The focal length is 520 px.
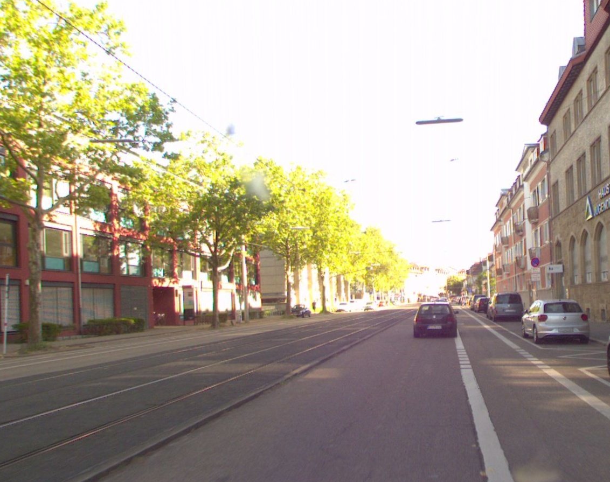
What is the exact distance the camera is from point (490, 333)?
20.2m

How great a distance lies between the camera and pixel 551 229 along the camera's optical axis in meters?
33.5

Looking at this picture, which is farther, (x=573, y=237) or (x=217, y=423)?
(x=573, y=237)

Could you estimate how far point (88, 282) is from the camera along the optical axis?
112 ft

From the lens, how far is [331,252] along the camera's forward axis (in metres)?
58.7

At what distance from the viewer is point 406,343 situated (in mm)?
17142

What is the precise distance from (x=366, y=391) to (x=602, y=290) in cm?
1923

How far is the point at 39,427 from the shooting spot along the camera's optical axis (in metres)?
6.73

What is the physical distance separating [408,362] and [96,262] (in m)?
33.8

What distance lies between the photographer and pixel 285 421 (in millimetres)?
6595

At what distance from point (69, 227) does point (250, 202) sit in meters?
10.1

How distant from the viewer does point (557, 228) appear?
3150cm

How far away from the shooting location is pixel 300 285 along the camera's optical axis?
75257mm

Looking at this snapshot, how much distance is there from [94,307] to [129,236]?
5.94 meters

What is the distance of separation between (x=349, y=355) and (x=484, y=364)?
4.24 m

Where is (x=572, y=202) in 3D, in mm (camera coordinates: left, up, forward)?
(-15404, 2276, 28079)

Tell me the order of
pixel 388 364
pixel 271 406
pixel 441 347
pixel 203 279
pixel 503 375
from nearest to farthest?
pixel 271 406 < pixel 503 375 < pixel 388 364 < pixel 441 347 < pixel 203 279

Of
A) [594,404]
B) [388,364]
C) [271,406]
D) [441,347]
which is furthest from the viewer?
[441,347]

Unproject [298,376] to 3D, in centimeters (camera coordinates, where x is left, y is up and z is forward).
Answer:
(7, -273, 1061)

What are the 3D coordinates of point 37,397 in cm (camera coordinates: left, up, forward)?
(427, -259, 938)

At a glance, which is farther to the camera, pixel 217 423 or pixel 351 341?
pixel 351 341

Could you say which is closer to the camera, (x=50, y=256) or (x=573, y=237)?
(x=573, y=237)

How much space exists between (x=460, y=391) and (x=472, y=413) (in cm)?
157
